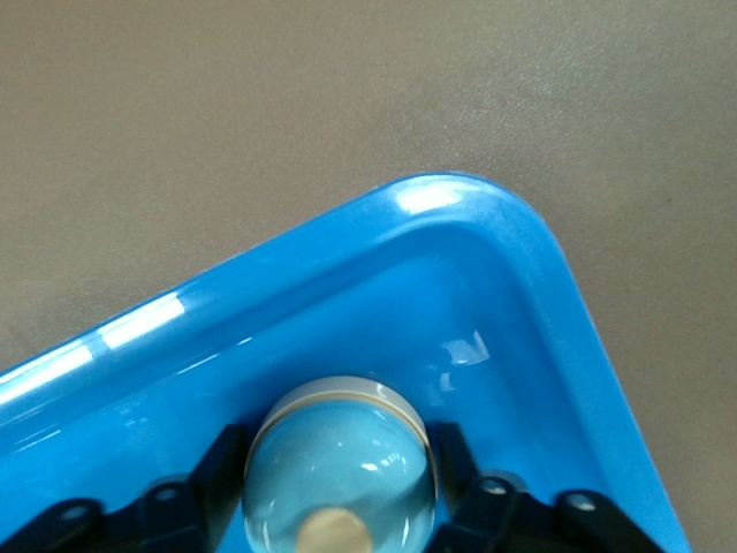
Distance from the claw tips to the tray at (431, 287) is estimated at 6.6 centimeters.
